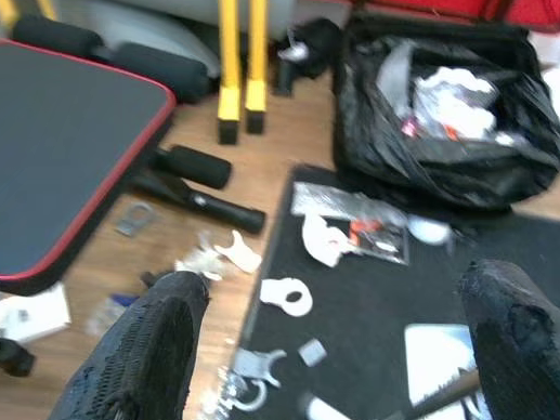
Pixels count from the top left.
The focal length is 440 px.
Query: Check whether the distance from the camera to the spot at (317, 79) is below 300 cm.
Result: yes
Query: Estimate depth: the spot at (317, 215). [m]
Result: 0.940 m
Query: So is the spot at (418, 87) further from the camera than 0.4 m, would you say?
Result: yes
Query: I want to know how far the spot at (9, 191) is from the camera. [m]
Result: 0.424 m
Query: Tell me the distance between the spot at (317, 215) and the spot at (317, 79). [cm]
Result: 52.2 cm
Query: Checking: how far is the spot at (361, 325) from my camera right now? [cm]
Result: 81.3 cm
